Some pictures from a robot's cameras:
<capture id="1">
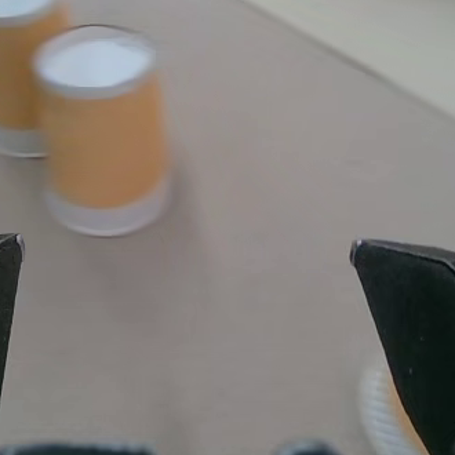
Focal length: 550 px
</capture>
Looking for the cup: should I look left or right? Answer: Left.
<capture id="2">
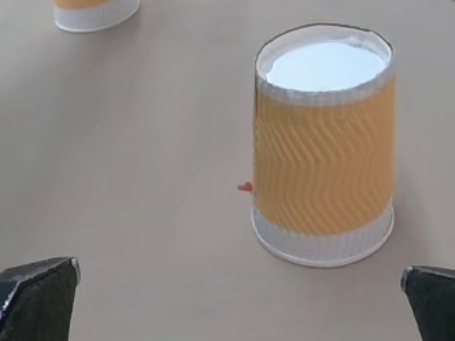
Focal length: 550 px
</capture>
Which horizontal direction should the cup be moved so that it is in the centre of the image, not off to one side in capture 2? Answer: Left.
